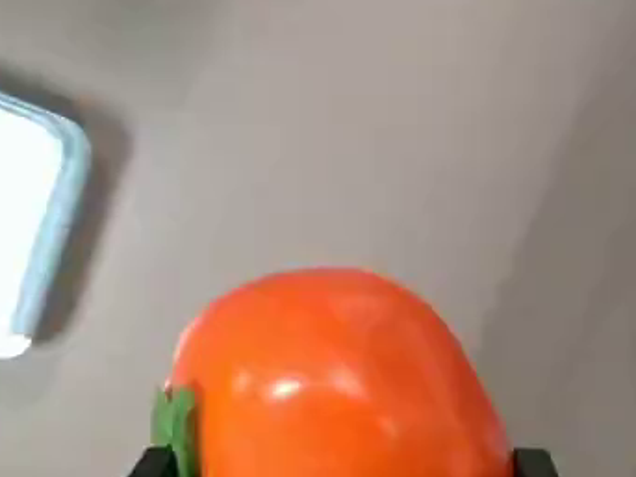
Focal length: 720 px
I need to know if the tomato at column 340, row 464 is closer than 200 mm to the camera. True or false? Answer: True.
depth of the surface at column 247, row 444 Answer: ~126 mm.
which is nearer, the surface at column 12, row 386 or the surface at column 618, row 80 Answer: The surface at column 618, row 80.
So how far is the tomato at column 340, row 464 from the surface at column 10, row 281? Answer: ~352 mm.
Checking: how far is the surface at column 10, row 281 from my camera right now? Answer: ~425 mm.
Estimate the distance from the camera to the surface at column 182, row 52. Answer: ~420 mm.
